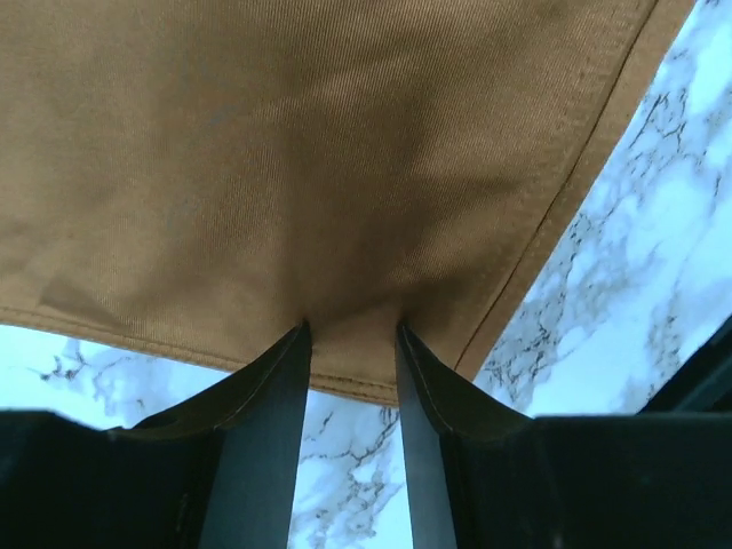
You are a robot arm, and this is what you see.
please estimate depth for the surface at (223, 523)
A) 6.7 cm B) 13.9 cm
A)
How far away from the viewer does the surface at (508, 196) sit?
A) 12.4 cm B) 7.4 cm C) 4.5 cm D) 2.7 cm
A)
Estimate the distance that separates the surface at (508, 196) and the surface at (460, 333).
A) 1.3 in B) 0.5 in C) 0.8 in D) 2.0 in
D)
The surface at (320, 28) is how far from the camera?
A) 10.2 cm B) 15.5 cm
A)
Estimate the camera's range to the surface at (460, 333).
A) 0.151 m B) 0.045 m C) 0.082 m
A)
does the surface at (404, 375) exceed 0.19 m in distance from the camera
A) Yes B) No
B)
